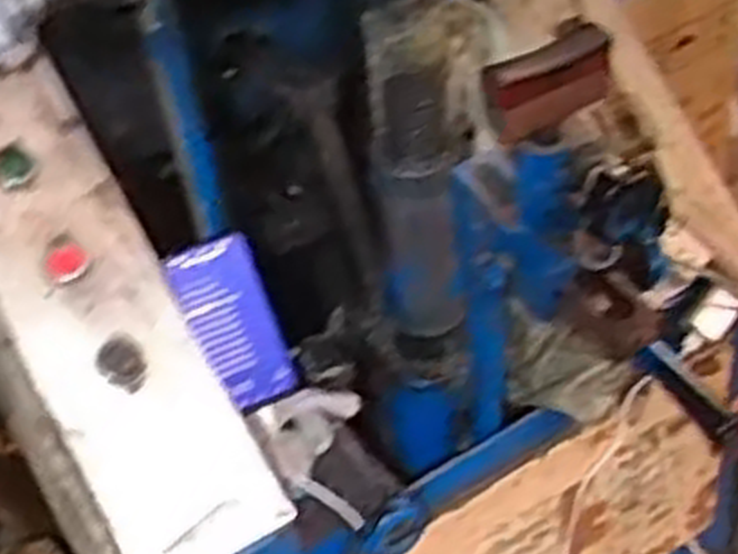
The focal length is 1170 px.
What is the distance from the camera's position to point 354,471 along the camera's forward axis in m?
1.01

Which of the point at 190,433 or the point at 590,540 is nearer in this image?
the point at 190,433

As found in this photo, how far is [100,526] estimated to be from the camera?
3.069 ft

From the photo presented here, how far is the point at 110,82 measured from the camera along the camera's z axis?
1160mm

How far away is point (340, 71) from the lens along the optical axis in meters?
1.20

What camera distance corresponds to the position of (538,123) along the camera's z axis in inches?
28.63

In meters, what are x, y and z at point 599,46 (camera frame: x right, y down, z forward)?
(0.140, -0.140, 0.703)

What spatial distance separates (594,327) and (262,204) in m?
0.64

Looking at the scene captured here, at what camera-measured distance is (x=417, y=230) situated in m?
0.95

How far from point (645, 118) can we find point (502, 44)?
0.15 metres

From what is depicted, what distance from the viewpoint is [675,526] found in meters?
1.29

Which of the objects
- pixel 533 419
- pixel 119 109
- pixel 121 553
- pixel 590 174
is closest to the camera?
pixel 590 174

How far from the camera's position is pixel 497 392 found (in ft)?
3.50

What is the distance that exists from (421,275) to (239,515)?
0.801ft

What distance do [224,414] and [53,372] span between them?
137 millimetres

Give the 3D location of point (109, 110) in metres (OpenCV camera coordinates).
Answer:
(-0.256, -0.164, 1.185)

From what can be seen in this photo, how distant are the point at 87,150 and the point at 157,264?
107 millimetres

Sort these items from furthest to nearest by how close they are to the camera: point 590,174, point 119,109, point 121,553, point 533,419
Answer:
point 119,109 → point 533,419 → point 121,553 → point 590,174

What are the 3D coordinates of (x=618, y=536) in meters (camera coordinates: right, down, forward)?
(0.264, 0.276, 1.226)

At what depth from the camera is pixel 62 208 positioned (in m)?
0.96

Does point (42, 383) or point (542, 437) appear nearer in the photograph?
point (42, 383)

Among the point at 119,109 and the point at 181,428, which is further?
the point at 119,109

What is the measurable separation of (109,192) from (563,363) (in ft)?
1.45
